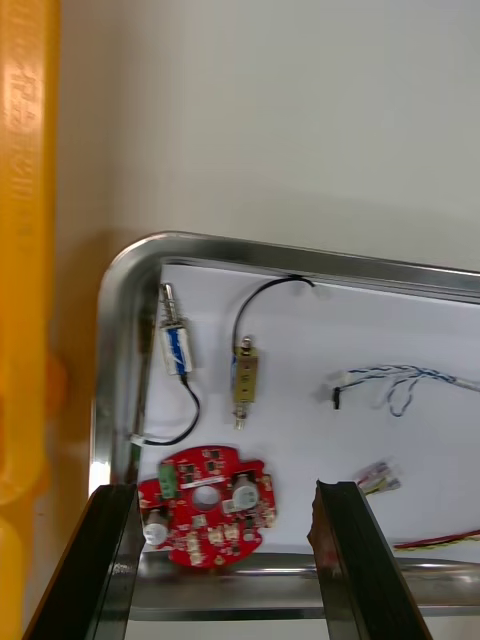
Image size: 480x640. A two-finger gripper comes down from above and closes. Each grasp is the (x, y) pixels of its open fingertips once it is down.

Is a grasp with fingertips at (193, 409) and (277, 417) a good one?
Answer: No

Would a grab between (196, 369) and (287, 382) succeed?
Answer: Yes

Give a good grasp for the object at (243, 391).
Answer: [[212, 375], [271, 379]]

